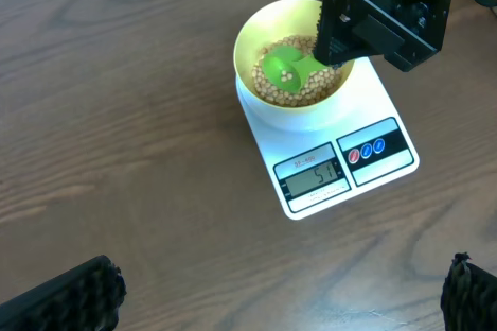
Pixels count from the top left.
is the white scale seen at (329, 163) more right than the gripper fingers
Yes
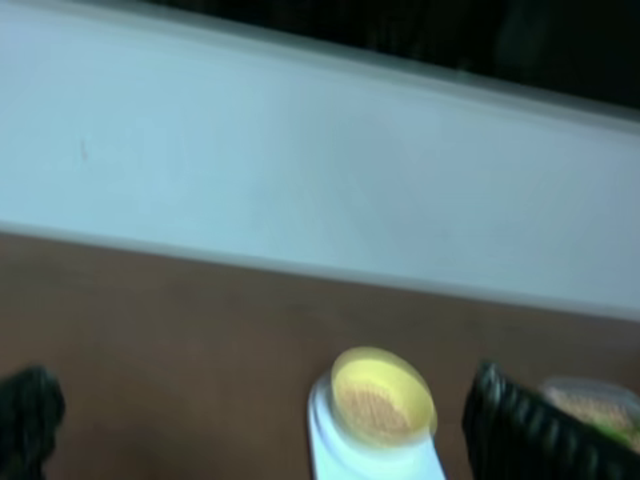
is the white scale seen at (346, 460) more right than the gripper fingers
Yes
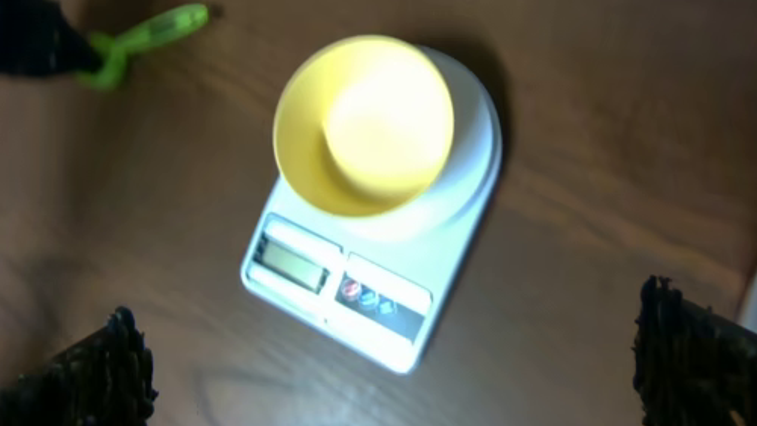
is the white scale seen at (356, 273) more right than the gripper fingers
No
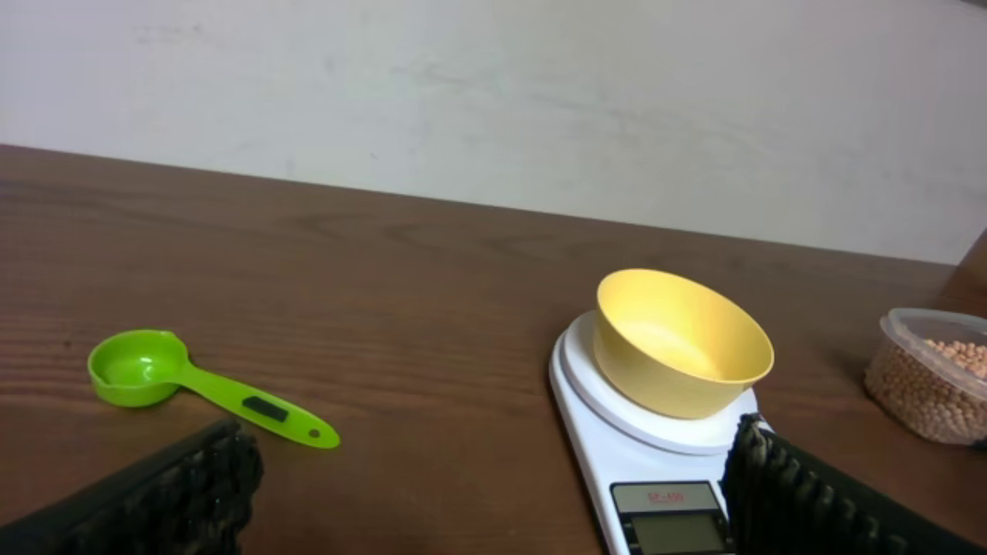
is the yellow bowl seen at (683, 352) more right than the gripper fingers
Yes
